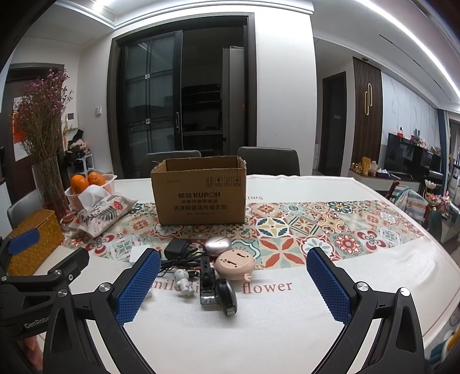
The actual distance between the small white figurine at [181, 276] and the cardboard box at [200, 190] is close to 205mm.
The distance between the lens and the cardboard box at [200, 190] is 410mm.
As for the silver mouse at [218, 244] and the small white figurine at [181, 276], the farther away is the silver mouse.
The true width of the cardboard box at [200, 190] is 224mm.
